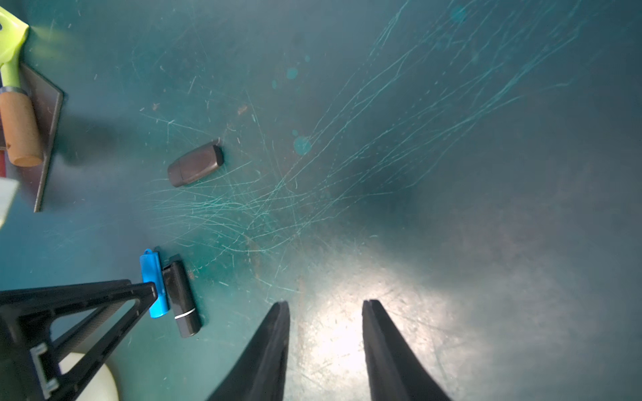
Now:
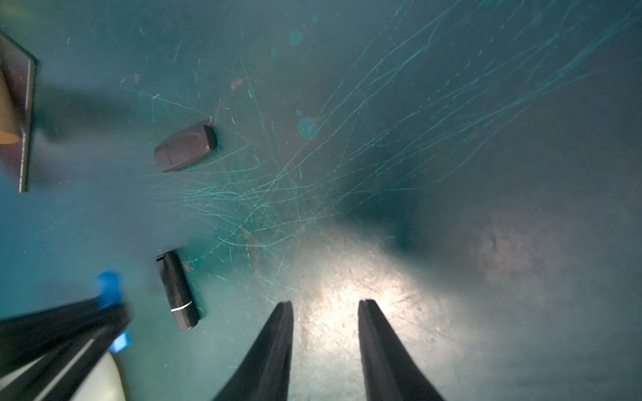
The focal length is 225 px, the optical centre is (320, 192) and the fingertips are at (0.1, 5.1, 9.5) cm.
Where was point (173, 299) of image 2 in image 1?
[178, 306]
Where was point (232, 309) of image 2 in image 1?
[233, 314]
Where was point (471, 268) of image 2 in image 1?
[444, 260]
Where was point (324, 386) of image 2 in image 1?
[320, 385]
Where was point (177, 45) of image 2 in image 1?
[192, 79]
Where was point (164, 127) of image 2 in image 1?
[176, 147]
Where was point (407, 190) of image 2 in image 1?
[386, 194]
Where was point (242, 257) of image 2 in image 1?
[243, 262]
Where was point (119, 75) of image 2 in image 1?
[139, 104]
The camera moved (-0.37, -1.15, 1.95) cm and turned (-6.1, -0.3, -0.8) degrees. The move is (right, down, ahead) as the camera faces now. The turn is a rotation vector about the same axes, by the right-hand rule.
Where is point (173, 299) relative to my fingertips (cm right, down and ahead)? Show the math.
In image 1: (178, 306)
Lens distortion: small
Without the rotation = (178, 306) rotated by (6.1, 0.3, 0.8) degrees = (185, 275)
Parallax in y = 275 − 299 = -24 px
Pixels from centre = 275 − 192 = 83 px
Depth = (focal length × move down − pixels from centre × move ahead) ÷ parallax = (225 × (-1.15) − 83 × 1.95) ÷ (-24) = (-258.75 − 161.85) ÷ (-24) = -420.6 ÷ (-24) = 17.5 cm
Right of the camera ≈ -11.4 cm
Down from the camera ≈ 7.8 cm
Offset = (right, down, depth) − fingertips = (-11.4, 7.8, 17.5) − (0.1, 5.1, 9.5) = (-11.5, 2.7, 8.0) cm
Would closing now pinch that exact spot? no
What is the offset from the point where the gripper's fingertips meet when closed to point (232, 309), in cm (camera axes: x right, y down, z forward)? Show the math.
In image 1: (233, 314)
Lens distortion: small
Without the rotation = (233, 314) rotated by (6.1, 0.3, 0.8) degrees = (237, 283)
Parallax in y = 283 − 309 = -26 px
Pixels from centre = 283 − 192 = 91 px
Depth = (focal length × move down − pixels from centre × move ahead) ÷ parallax = (225 × (-1.15) − 91 × 1.95) ÷ (-26) = (-258.75 − 177.45) ÷ (-26) = -436.2 ÷ (-26) = 16.8 cm
Right of the camera ≈ -6.5 cm
Down from the camera ≈ 8.2 cm
Offset = (right, down, depth) − fingertips = (-6.5, 8.2, 16.8) − (0.1, 5.1, 9.5) = (-6.6, 3.1, 7.3) cm
Would closing now pinch that exact spot? no
